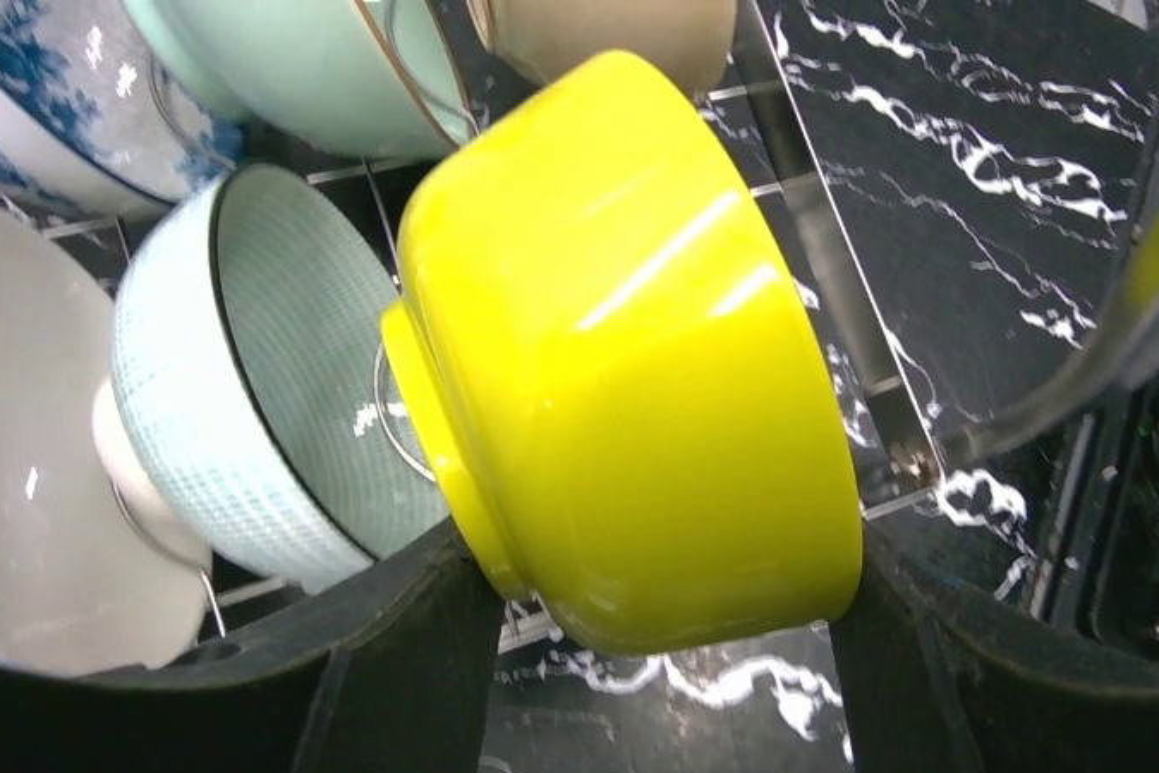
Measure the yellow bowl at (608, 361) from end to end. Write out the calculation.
Physical size ≈ 8.4 cm
Endpoints: (501, 123), (728, 638)
Size in the image = √((728 − 501)² + (638 − 123)²) = 563 px
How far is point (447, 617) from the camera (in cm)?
9.4
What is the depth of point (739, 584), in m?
0.105
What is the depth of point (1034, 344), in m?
0.336
